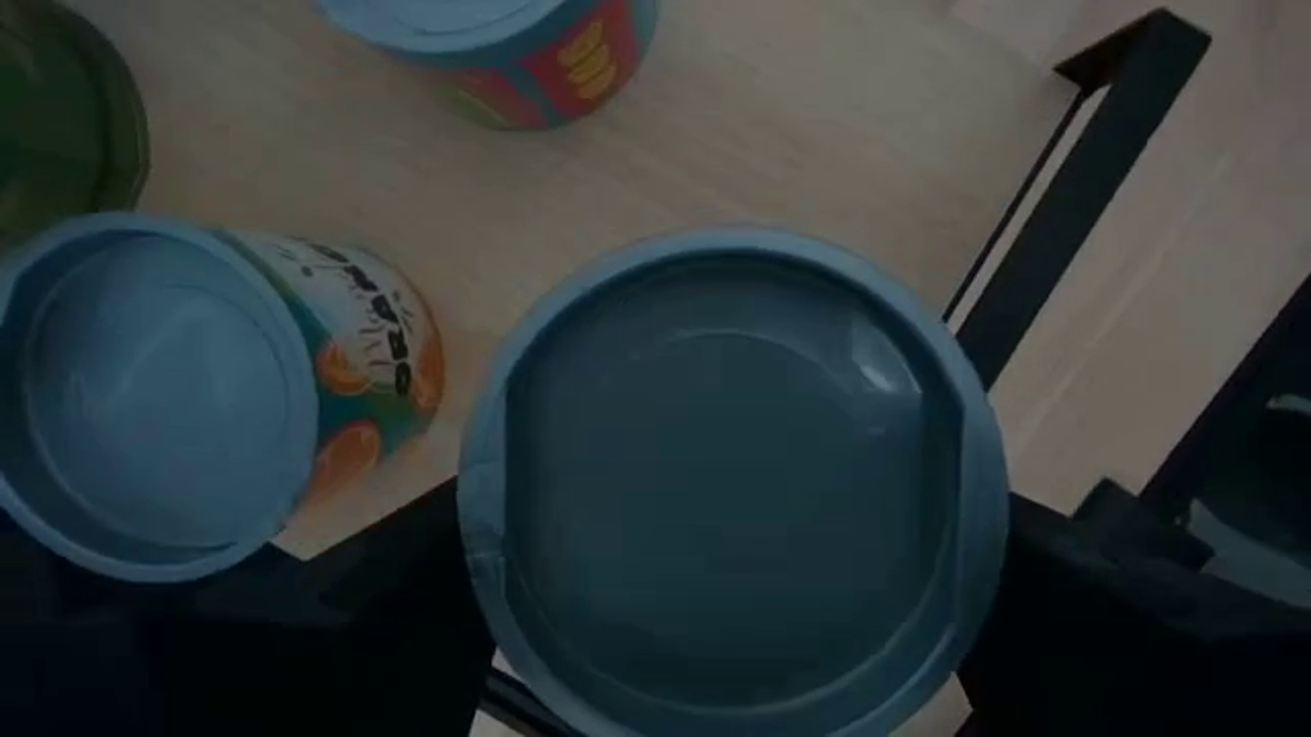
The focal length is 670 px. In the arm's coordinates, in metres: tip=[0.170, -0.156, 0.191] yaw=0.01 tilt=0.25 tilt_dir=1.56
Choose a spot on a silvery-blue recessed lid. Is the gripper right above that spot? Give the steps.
Silvery-blue recessed lid: at (730, 482)
Where the gripper would land: (721, 489)
Gap right in the image ~ -0.001 m
Gap up in the image ~ 0.008 m
Image right, in the arm's axes = (cos(yaw), sin(yaw)) = (cos(0.01), sin(0.01)) = (1.000, 0.010)
Image up, in the arm's axes = (-sin(yaw), cos(yaw)) = (-0.010, 1.000)
Move = gap right * image right + gap up * image up = -0.001 * (1.000, 0.010) + 0.008 * (-0.010, 1.000) = (-0.001, 0.008) m
Goal = tip + move = (0.170, -0.156) + (-0.001, 0.008) = (0.169, -0.148) m
Length of the move = sqrt((-0.001)**2 + 0.008**2) = 0.008 m
Lined up (within 0.02 m)? 0.008 < 0.02, so yes
